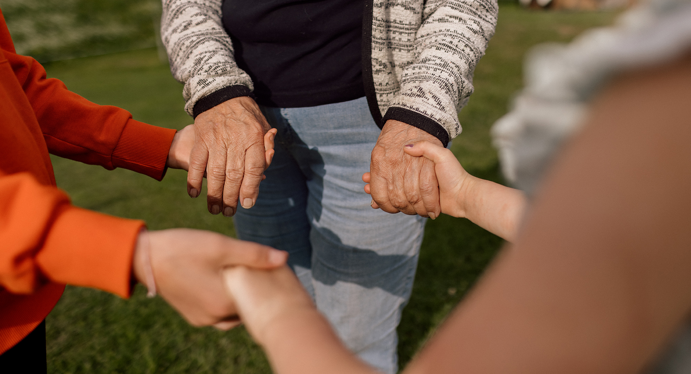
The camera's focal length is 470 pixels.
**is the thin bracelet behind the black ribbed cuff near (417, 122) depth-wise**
No

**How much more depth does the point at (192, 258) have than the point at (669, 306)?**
15.1 centimeters

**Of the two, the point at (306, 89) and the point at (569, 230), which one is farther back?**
The point at (306, 89)

